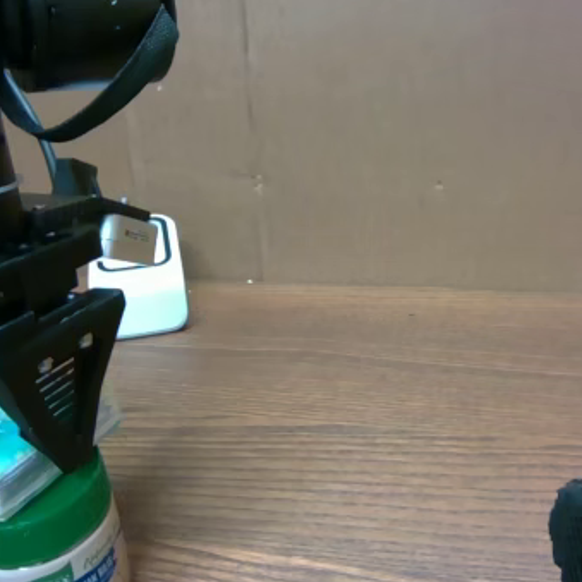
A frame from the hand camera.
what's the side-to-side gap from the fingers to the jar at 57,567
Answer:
Left 101 mm.
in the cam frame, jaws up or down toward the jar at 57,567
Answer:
Down.
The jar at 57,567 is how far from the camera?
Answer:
241 mm.
